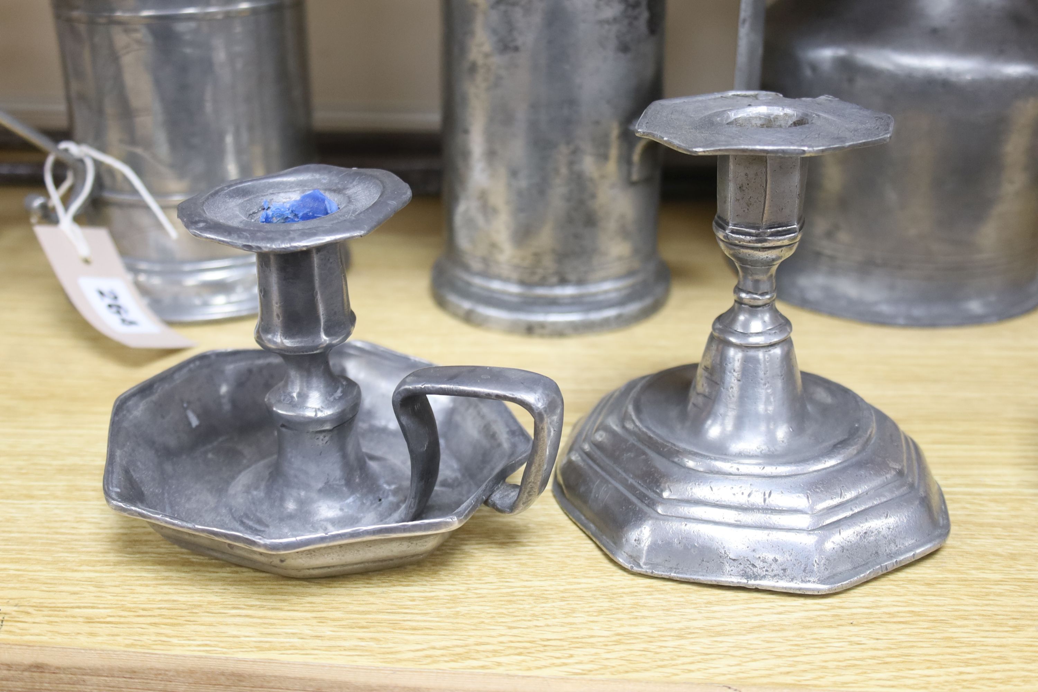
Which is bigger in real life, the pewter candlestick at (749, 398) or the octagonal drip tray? pewter candlestick
